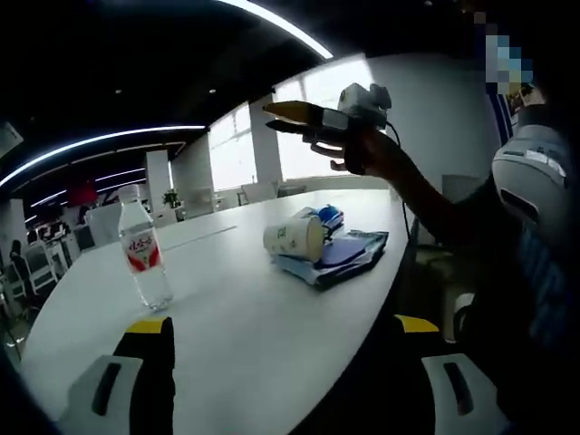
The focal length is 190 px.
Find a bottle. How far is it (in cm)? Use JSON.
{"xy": [140, 242], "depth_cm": 19.2}
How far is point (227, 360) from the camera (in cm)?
14.3
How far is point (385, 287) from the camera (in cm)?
22.5
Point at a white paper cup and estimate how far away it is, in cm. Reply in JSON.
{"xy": [299, 237], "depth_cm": 27.5}
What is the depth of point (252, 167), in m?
3.64
